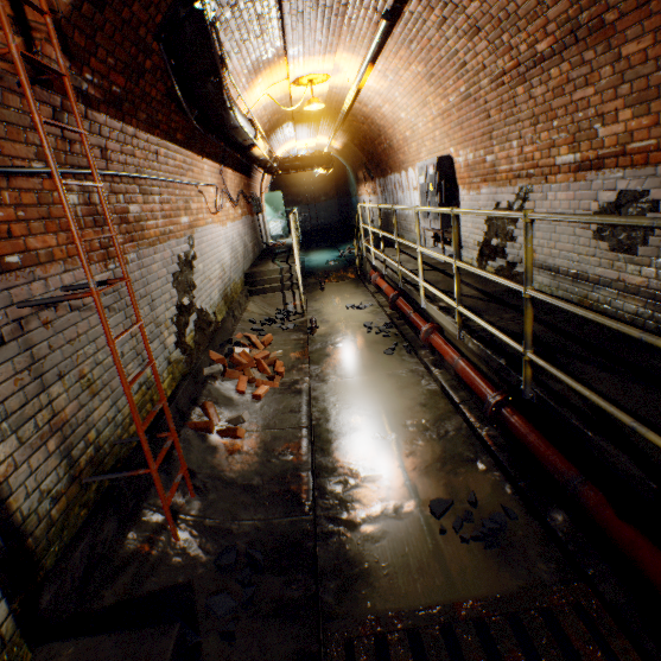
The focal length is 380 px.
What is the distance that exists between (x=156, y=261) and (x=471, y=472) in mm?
3903

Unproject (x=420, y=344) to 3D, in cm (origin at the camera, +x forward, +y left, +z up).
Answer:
(597, -140, -21)

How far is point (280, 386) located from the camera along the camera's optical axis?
5.25m

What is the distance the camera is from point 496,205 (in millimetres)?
5510

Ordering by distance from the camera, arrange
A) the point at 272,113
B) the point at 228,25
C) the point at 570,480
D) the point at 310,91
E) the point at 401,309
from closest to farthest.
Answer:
the point at 570,480
the point at 228,25
the point at 401,309
the point at 310,91
the point at 272,113

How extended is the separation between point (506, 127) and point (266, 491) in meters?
5.12

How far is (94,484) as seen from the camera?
2698 mm

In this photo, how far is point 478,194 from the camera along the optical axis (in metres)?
6.03

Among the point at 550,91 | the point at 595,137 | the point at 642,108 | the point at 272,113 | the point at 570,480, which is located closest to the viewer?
the point at 570,480

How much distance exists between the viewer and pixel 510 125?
4721 millimetres

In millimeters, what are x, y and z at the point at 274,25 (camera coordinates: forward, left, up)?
(4951, 761, 4141)

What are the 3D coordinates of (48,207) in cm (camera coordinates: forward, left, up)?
(250, 193, 84)

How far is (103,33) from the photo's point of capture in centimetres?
276

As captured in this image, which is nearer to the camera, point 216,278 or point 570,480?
point 570,480

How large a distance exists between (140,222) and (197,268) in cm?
185

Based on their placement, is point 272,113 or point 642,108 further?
point 272,113

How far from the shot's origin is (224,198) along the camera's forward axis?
828cm

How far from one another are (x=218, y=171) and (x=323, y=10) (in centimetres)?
381

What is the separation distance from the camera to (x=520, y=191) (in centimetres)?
484

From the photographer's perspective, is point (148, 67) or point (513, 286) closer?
point (513, 286)

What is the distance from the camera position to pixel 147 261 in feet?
13.2

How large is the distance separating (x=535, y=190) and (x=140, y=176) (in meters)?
4.49

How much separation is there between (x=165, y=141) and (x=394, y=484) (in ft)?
15.3
